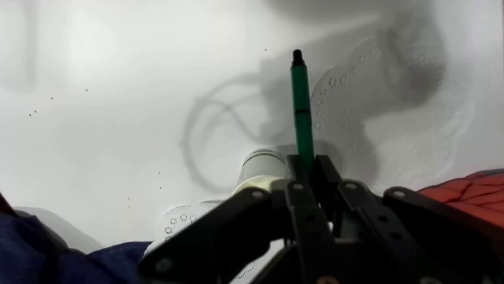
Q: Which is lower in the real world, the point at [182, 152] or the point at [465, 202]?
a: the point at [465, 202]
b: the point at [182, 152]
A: b: the point at [182, 152]
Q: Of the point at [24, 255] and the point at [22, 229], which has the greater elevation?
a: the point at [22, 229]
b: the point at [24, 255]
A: b: the point at [24, 255]
